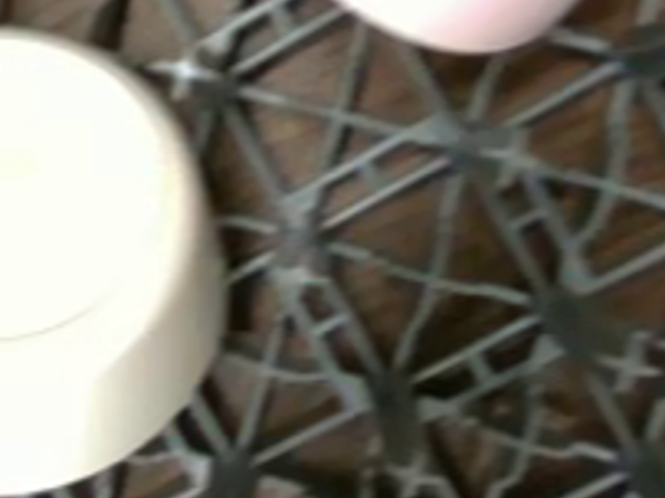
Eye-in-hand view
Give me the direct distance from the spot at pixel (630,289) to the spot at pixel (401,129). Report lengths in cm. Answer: 8.0 cm
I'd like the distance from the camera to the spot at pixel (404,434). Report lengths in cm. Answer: 26.9 cm
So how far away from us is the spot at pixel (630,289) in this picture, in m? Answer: 0.324 m
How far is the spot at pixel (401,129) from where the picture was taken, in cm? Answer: 31.2 cm
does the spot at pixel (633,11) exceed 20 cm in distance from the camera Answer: yes
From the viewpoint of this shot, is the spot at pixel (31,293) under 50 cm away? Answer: yes
